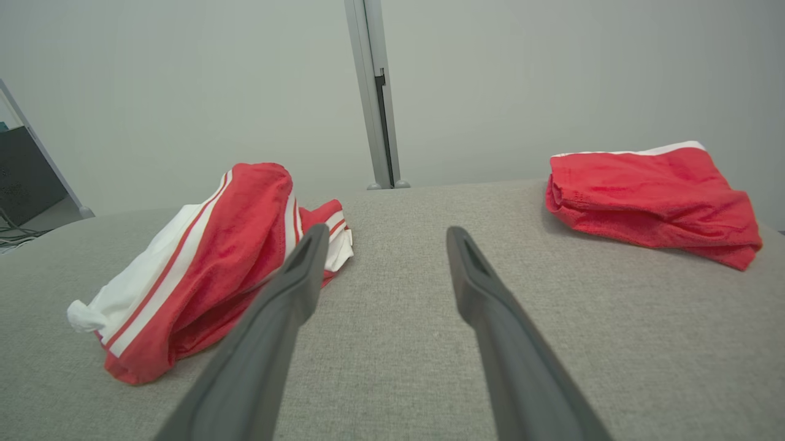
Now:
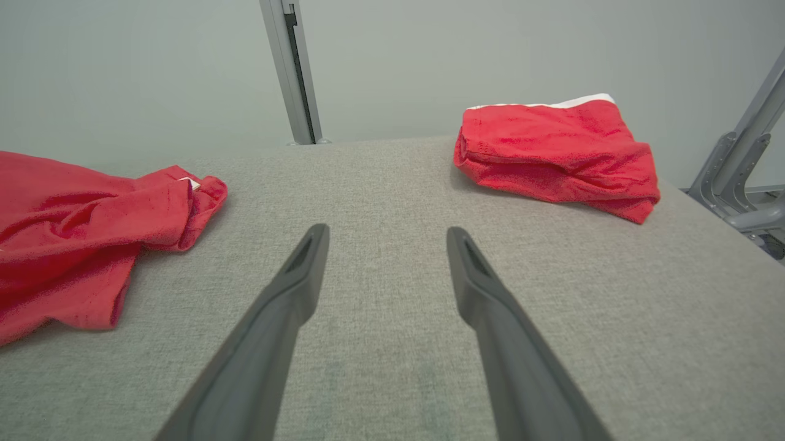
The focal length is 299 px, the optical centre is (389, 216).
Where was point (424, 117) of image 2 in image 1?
[497, 160]
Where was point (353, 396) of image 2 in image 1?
[486, 409]
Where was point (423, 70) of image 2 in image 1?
[498, 117]
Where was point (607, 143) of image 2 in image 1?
[702, 191]
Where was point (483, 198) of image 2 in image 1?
[578, 242]
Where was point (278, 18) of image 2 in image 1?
[370, 80]
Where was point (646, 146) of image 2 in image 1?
[744, 194]
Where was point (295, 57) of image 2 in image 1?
[382, 111]
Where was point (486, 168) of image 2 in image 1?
[581, 214]
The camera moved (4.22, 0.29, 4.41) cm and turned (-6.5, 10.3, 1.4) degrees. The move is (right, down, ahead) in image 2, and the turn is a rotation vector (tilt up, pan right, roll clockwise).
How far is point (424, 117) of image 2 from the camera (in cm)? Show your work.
Same point in image 1: (497, 160)
Lens distortion: small
With the camera's turn undone = (497, 160) rotated by (6.5, -10.3, -1.4) degrees = (440, 125)
Parallax in x = 440 - 424 = 16 px
Pixels from centre = 440 - 389 = 51 px
Depth = (focal length × move right - pixels from centre × move ahead) / parallax = (299 × 4.22 - 51 × 4.41) / 16 = (1261.78 - 224.91) / 16 = 1036.87 / 16 = 64.8 cm
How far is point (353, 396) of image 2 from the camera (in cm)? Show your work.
Same point in image 1: (486, 409)
Lens distortion: small
With the camera's turn undone = (486, 409) rotated by (6.5, -10.3, -1.4) degrees = (429, 356)
Parallax in x = 429 - 353 = 76 px
Pixels from centre = 429 - 389 = 40 px
Depth = (focal length × move right - pixels from centre × move ahead) / parallax = (299 × 4.22 - 40 × 4.41) / 76 = (1261.78 - 176.4) / 76 = 1085.38 / 76 = 14.3 cm
